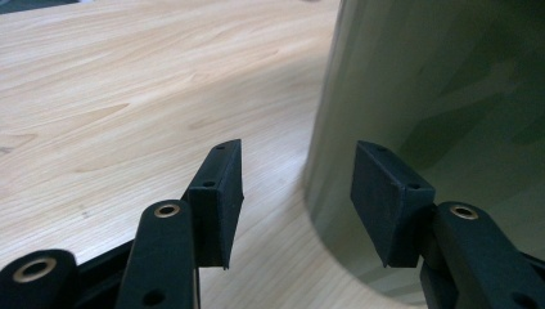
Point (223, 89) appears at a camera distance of 28.1 cm.
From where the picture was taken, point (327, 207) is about 17.8 cm away.
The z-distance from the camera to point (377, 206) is 8.7 cm.
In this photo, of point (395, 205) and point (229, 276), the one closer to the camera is point (395, 205).
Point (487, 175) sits 8.0 cm from the camera.
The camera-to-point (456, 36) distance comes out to 6.7 cm.
